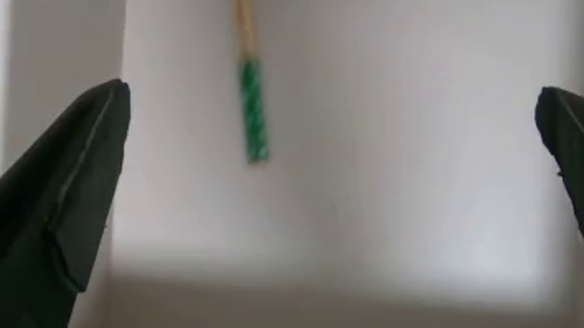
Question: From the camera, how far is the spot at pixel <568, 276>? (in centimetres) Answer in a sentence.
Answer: Judging by eye, the spot at pixel <568, 276> is 36.3 cm from the camera.

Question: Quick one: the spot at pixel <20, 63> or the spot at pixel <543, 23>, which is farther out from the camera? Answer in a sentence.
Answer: In this photo, of the spot at pixel <543, 23> and the spot at pixel <20, 63>, the more distant one is the spot at pixel <543, 23>.

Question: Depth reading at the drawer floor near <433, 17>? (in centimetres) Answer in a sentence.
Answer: From the lens, the drawer floor near <433, 17> is about 36.5 cm away.

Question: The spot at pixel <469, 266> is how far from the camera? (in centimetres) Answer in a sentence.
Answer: The distance between the camera and the spot at pixel <469, 266> comes out to 37.0 cm.

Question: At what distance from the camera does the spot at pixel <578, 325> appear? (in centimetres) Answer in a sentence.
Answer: The camera sees the spot at pixel <578, 325> at a depth of 35.9 cm.

